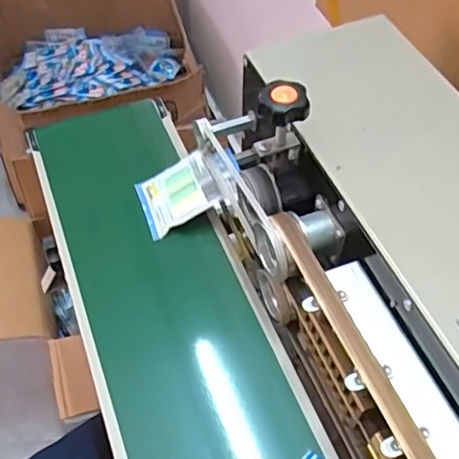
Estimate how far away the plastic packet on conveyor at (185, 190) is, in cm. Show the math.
Edges: (144, 214), (229, 171)
True size: about 8.9 cm
Apparent size = sqrt((229 - 144)^2 + (214 - 171)^2) = 95 px
Focal length: about 570 px
Distance = focal length * true size / apparent size = 570 * 8.9 / 95 = 53.4 cm
